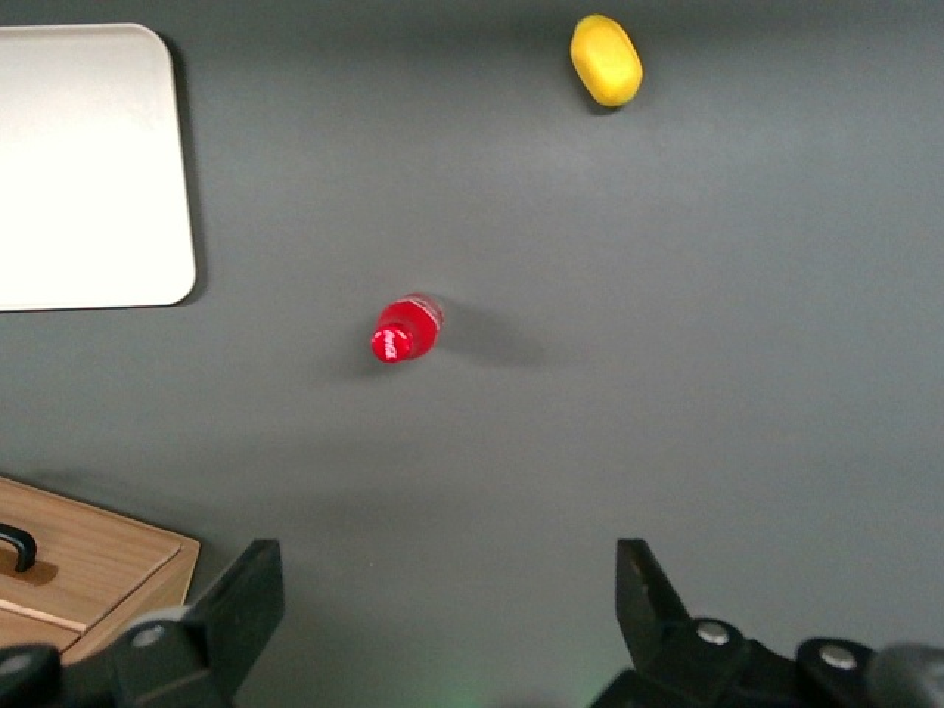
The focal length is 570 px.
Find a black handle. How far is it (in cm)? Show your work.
Position in the image: (24, 545)
Edges: (10, 526), (30, 566)
Apparent size = sqrt((30 - 10)**2 + (566 - 526)**2) = 45 px
True size ~ 4.0 cm
Depth = focal length * true size / apparent size = 570 * 4.0 / 45 = 50.7 cm
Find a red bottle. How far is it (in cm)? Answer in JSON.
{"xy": [407, 328], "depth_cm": 42.6}
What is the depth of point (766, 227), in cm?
58.0
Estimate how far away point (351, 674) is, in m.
0.668
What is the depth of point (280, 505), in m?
0.631
